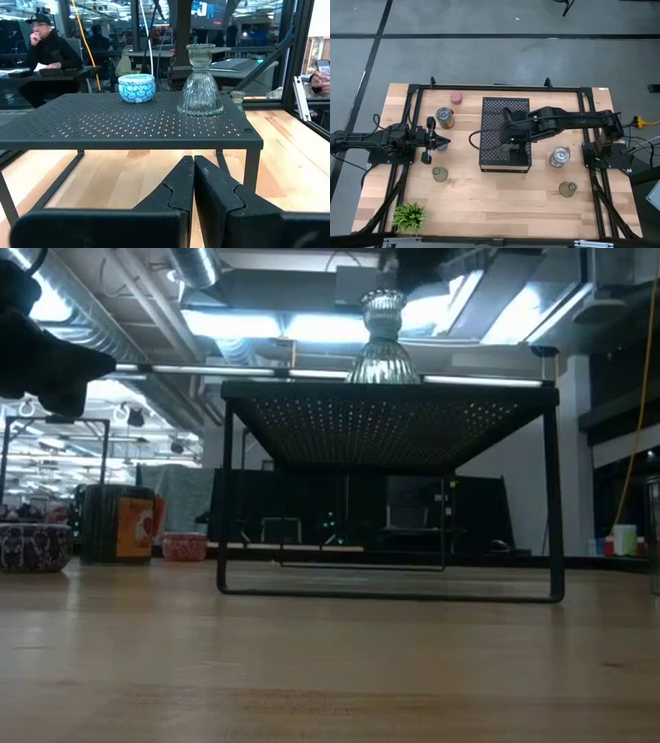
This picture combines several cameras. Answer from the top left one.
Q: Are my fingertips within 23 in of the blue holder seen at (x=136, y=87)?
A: Yes
